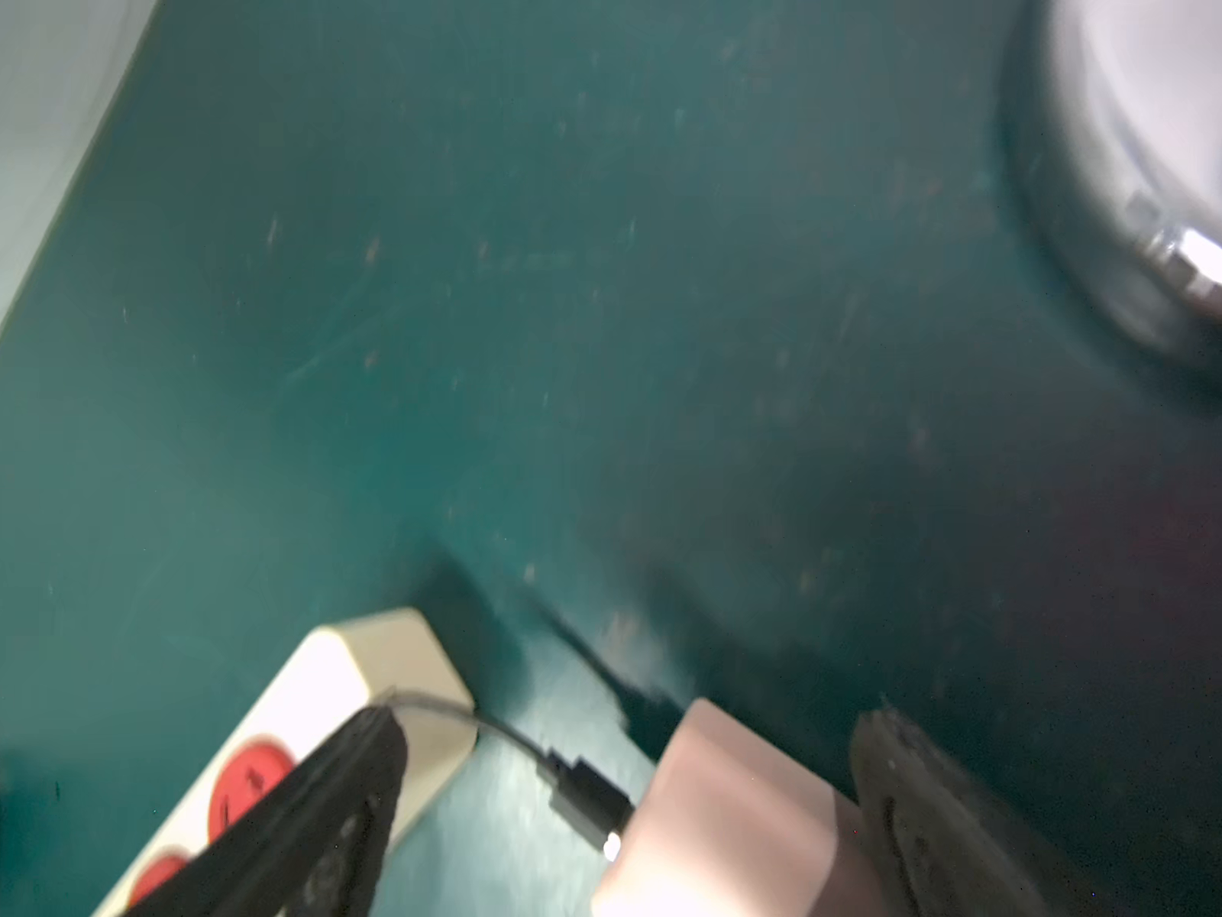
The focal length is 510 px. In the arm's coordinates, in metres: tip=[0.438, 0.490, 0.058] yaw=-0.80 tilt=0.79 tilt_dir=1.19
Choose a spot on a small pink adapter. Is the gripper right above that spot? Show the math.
Small pink adapter: at (725, 811)
Spot straight below the gripper: (679, 698)
Error right in the picture: about 0.019 m
Error up in the picture: about -0.009 m
Picture right, in the arm's axes = (cos(yaw), sin(yaw)) = (cos(-0.80), sin(-0.80)) = (0.697, -0.717)
Picture up, in the arm's axes = (-sin(yaw), cos(yaw)) = (0.717, 0.697)
Move = error right * picture right + error up * picture up = 0.019 * (0.697, -0.717) + (-0.009) * (0.717, 0.697) = (0.007, -0.020) m
Target = tip + move = (0.438, 0.490) + (0.007, -0.020) = (0.445, 0.470) m
Distance to move = sqrt(0.007^2 + (-0.020)^2) = 0.021 m
Lined up (within 0.02 m)? 0.021 >= 0.02, so no
